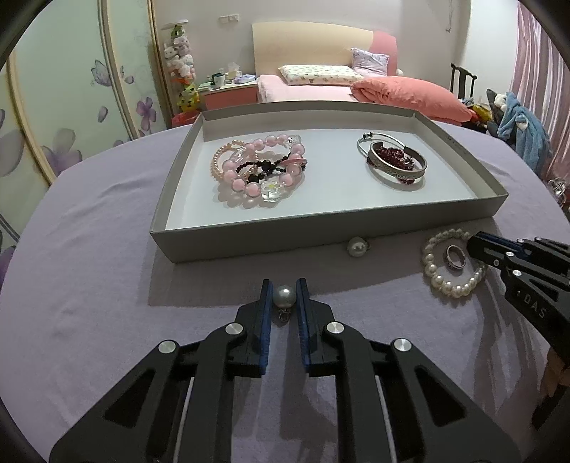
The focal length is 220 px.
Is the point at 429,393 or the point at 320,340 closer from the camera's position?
the point at 429,393

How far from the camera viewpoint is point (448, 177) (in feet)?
0.659

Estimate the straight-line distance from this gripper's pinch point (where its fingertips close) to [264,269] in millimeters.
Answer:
18

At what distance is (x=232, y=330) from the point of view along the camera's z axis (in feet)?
0.245

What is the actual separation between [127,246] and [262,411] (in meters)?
0.158

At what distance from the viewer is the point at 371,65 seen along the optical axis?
151.2cm

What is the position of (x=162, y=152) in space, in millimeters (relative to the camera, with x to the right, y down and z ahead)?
(-161, -103, 243)

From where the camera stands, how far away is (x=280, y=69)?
1549 mm

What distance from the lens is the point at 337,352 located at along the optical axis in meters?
0.067

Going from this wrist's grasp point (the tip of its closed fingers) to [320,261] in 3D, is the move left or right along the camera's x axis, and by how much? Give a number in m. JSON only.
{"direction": "right", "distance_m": 0.023}

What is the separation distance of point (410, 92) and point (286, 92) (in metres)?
0.807

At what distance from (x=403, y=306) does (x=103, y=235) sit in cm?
25.4

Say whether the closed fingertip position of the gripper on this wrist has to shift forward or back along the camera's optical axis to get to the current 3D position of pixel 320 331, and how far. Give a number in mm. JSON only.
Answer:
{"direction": "back", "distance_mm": 53}

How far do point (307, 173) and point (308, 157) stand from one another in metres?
0.028

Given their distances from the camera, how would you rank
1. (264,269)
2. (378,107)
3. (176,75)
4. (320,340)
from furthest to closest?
(176,75), (378,107), (264,269), (320,340)

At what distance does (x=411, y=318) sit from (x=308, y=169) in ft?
0.503

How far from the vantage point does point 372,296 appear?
12.3 cm

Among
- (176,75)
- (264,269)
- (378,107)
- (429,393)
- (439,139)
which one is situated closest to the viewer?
(429,393)

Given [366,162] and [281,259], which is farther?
[366,162]

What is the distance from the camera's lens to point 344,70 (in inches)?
57.53

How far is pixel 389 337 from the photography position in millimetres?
105

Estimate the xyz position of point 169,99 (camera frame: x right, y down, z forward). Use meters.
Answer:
(-1.090, -1.241, 1.582)

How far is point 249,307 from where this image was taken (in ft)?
0.307

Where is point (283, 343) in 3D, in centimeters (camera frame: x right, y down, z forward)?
(-0.1, 6.0, 10.7)

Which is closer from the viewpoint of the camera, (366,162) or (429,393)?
(429,393)

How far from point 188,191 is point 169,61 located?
194.2cm

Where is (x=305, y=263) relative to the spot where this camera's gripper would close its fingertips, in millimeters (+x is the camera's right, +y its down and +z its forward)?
(14, -14, 9)
